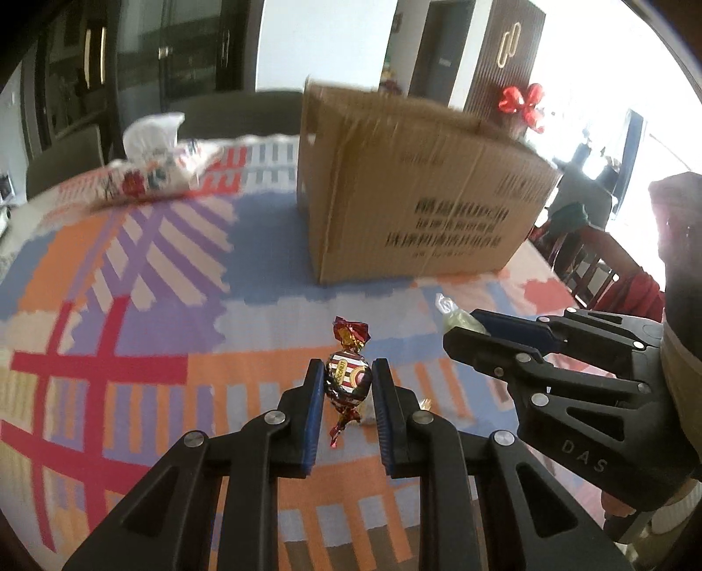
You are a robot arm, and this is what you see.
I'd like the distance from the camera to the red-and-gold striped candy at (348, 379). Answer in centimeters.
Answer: 11.6cm.
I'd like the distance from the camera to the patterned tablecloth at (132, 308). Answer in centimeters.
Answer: 18.9cm.
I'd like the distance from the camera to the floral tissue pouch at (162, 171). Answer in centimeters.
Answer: 27.2cm.
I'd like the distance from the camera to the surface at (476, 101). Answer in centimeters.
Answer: 174.3cm.
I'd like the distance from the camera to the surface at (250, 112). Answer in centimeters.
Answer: 49.4cm.
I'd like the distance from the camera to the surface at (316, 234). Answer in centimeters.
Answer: 20.9cm.
